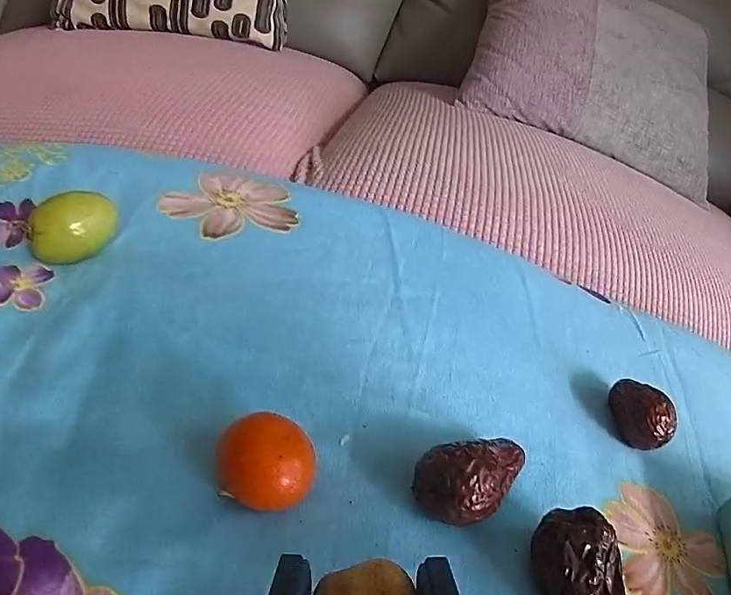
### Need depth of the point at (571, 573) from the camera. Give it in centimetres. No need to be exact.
Approx. 16 cm

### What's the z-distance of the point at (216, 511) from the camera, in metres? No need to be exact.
Approx. 0.17 m

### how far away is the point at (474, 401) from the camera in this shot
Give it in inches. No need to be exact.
Approx. 10 in

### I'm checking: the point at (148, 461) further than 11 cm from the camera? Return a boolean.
True

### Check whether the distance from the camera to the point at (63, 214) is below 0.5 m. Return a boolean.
True

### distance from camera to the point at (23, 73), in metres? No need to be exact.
Approx. 0.51 m

